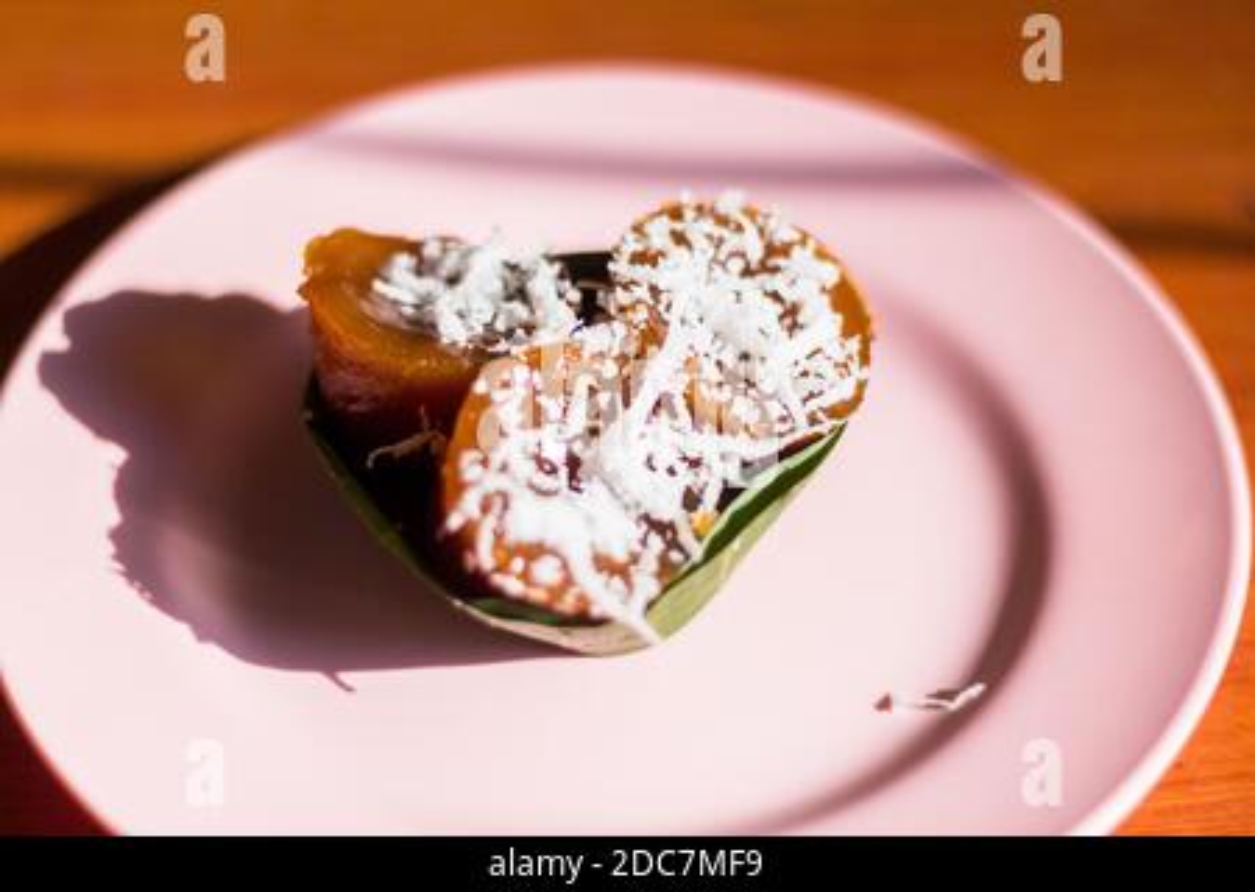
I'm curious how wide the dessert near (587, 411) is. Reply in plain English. I'd say 80 mm.
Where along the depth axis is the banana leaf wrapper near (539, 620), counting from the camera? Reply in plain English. It's roughly 333 mm from the lens.
